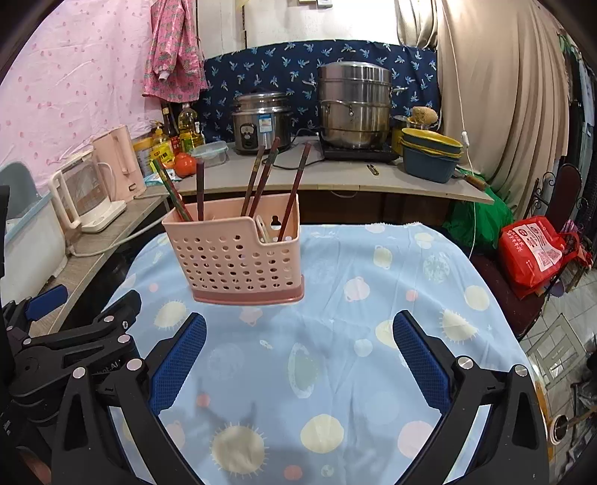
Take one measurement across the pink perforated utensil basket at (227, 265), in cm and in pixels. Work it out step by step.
Real span ≈ 16.0 cm
Opposite edges: (229, 198), (236, 305)
Span in the image = sqrt((236 - 229)^2 + (305 - 198)^2) = 107 px
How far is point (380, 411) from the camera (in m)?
0.203
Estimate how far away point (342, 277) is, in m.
0.374
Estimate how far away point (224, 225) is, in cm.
26.5
